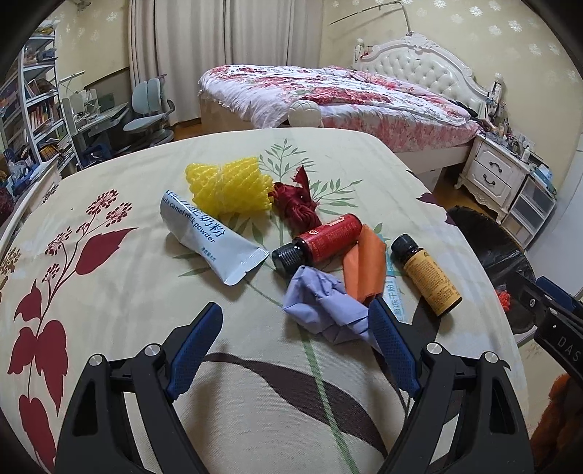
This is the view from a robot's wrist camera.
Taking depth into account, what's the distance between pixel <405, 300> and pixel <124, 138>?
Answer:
approximately 2908 millimetres
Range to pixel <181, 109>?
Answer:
approximately 2110 millimetres
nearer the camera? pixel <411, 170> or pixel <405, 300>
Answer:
pixel <405, 300>
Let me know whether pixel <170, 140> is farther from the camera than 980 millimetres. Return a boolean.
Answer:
true
